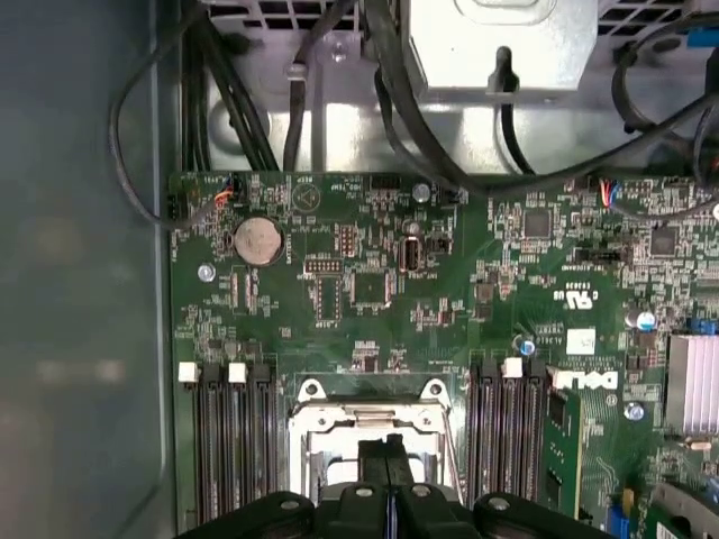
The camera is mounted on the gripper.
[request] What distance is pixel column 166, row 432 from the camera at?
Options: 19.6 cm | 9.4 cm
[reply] 19.6 cm
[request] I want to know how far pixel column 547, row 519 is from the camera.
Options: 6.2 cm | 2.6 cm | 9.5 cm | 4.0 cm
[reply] 9.5 cm
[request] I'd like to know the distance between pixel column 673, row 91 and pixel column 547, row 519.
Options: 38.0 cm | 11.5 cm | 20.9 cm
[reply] 20.9 cm
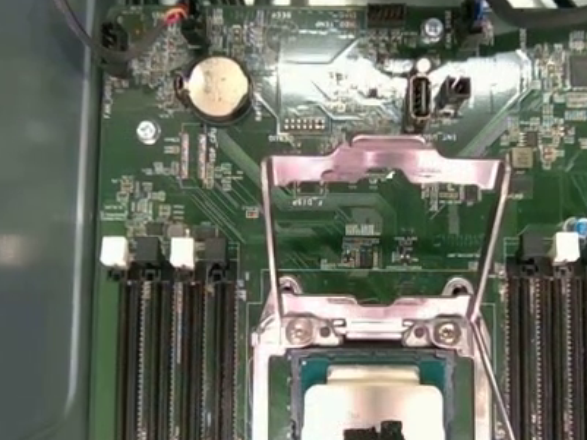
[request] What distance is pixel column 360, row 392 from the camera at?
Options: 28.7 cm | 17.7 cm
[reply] 17.7 cm
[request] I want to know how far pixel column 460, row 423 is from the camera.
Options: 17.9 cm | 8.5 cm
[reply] 17.9 cm
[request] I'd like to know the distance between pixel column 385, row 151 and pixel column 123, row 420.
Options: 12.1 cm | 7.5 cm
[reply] 12.1 cm
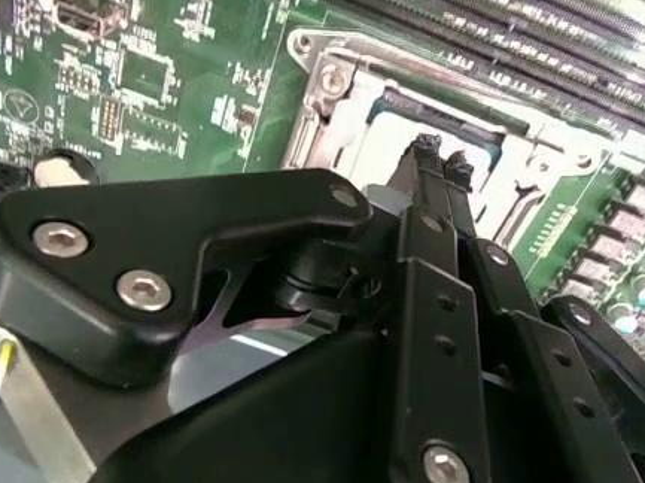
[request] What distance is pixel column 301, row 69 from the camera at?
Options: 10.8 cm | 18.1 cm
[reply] 18.1 cm
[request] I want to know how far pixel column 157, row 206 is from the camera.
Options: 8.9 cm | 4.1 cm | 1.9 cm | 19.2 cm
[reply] 8.9 cm
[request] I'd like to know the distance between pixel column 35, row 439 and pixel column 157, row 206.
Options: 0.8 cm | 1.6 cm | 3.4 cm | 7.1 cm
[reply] 3.4 cm
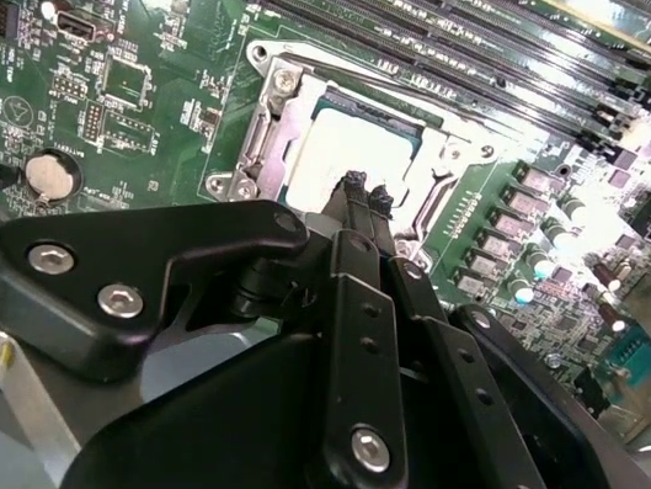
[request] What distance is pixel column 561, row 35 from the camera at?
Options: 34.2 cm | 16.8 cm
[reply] 16.8 cm
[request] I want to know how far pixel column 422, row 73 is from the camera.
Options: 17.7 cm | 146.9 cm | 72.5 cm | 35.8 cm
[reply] 17.7 cm
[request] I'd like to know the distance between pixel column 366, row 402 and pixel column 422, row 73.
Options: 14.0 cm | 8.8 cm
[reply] 14.0 cm
